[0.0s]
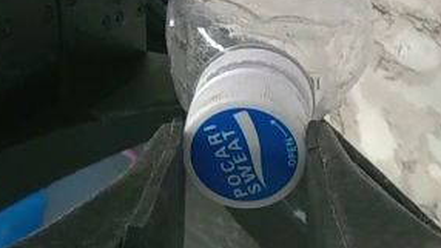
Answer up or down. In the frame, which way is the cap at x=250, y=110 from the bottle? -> down
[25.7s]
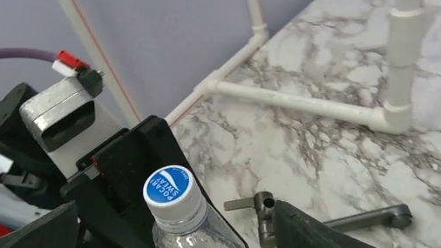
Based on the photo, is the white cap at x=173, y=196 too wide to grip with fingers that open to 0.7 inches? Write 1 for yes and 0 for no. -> 1
